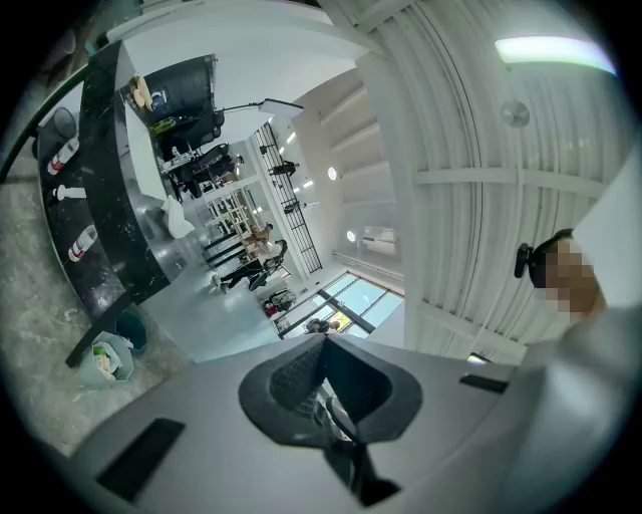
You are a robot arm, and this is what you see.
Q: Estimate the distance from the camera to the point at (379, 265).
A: 6.32 m.
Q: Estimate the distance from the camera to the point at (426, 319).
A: 2.26 m.
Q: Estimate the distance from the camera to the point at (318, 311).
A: 6.08 m.
